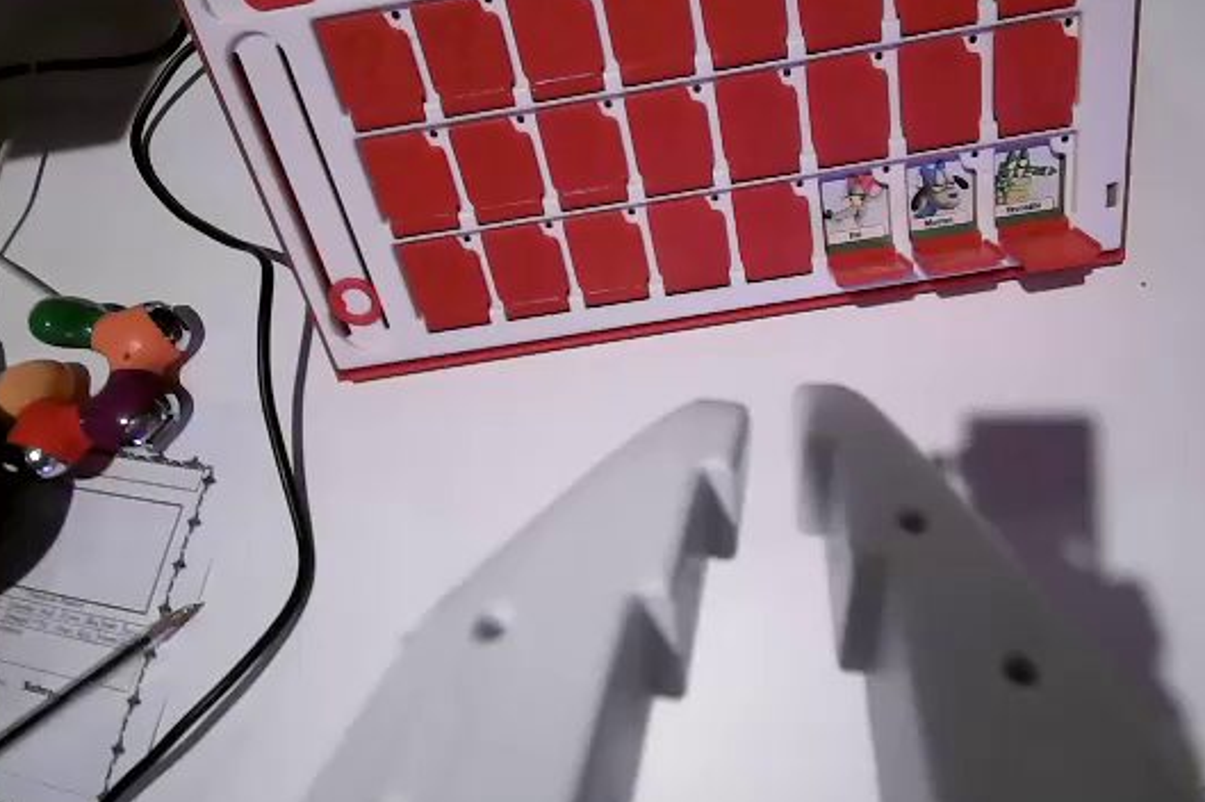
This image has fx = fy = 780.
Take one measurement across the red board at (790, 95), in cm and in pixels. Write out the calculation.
Physical size ≈ 30.8 cm
Endpoints: (219, 95), (1133, 95)
Apparent size = 1133 − 219 = 914 px
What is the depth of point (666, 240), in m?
0.290
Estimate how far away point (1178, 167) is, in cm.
31.4
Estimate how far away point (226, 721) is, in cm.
28.2
